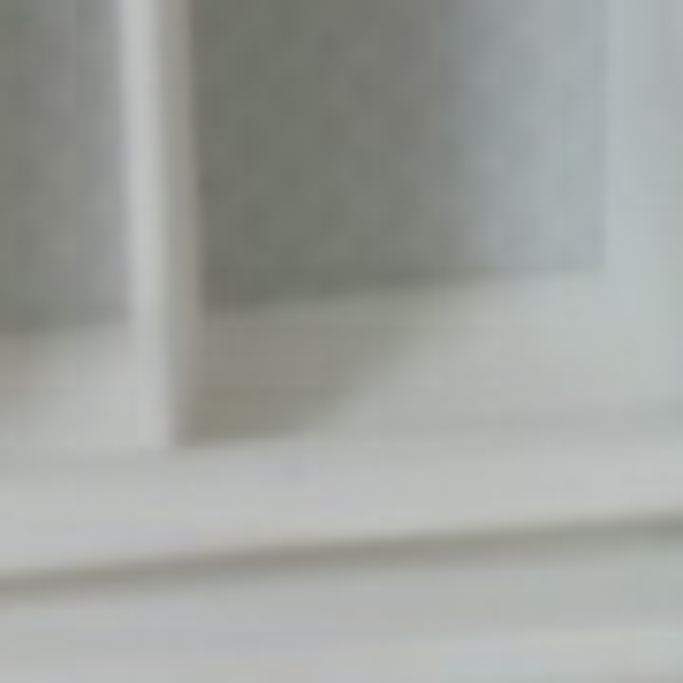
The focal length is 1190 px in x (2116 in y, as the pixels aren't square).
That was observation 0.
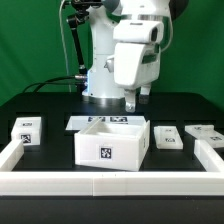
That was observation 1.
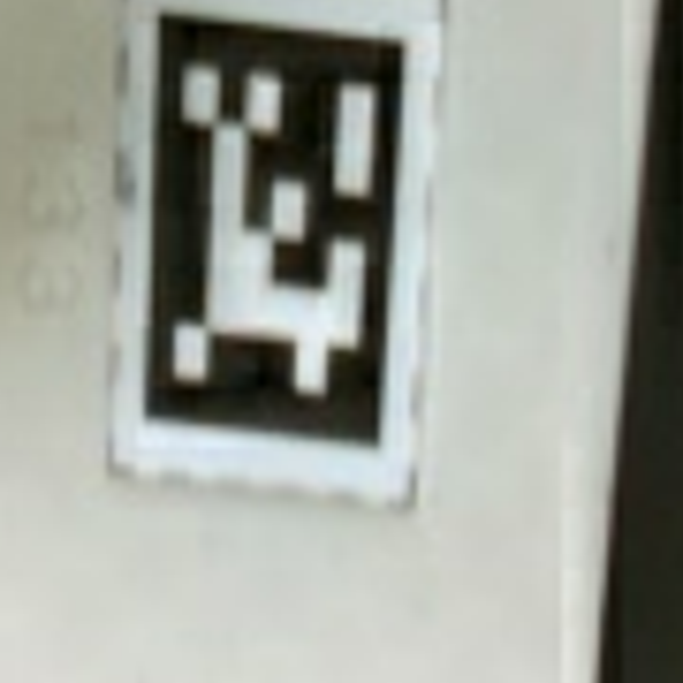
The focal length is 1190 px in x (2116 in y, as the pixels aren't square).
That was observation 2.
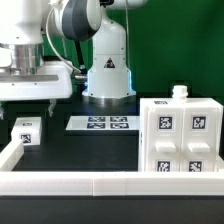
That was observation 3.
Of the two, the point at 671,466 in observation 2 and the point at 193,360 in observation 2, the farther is the point at 671,466 in observation 2.
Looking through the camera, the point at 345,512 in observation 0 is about 12.7 cm away.
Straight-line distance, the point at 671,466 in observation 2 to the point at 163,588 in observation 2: 6.3 cm.
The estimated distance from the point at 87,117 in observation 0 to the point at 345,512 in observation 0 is 6.4 cm.
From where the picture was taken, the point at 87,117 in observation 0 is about 17.1 cm away.
